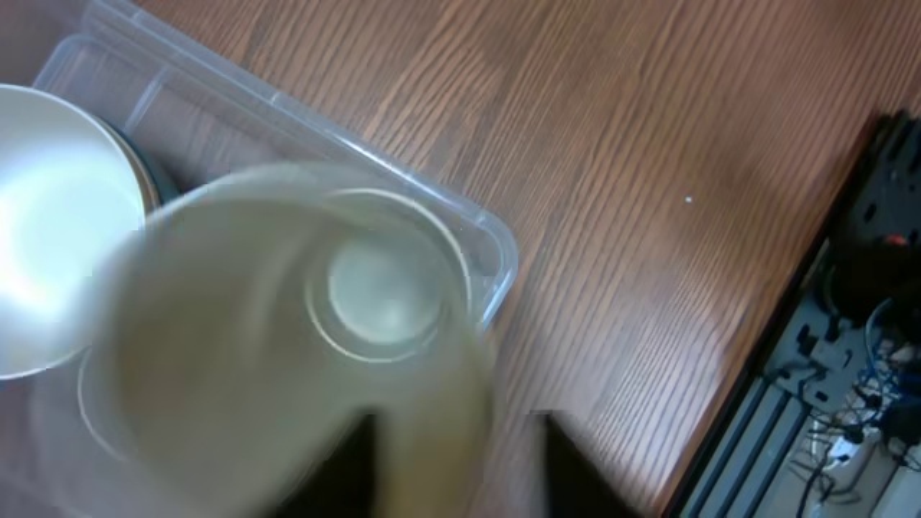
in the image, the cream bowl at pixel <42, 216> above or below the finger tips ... above
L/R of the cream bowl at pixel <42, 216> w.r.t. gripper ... left
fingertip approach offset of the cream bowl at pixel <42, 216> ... 22.9 cm
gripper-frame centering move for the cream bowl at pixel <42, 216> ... left by 29.0 cm, down by 4.2 cm
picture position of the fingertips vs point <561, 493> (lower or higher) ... higher
